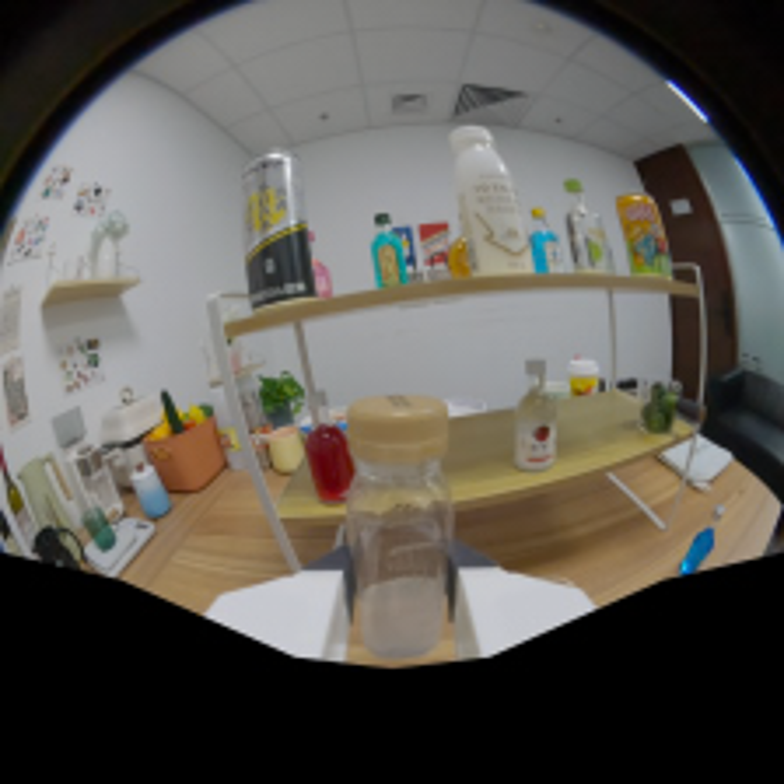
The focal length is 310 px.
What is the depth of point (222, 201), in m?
1.336
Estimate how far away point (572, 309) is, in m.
1.953
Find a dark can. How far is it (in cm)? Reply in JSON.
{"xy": [278, 264], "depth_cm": 20.0}
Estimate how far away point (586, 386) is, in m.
0.650
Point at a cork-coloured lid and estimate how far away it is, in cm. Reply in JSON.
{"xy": [393, 428], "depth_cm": 8.8}
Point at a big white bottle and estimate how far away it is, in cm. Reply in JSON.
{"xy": [491, 222], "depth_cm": 19.7}
